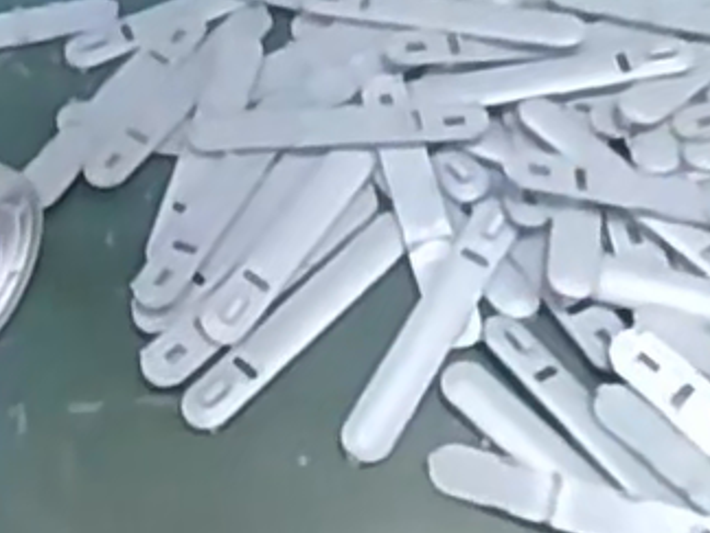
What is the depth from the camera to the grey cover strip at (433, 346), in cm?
38.9
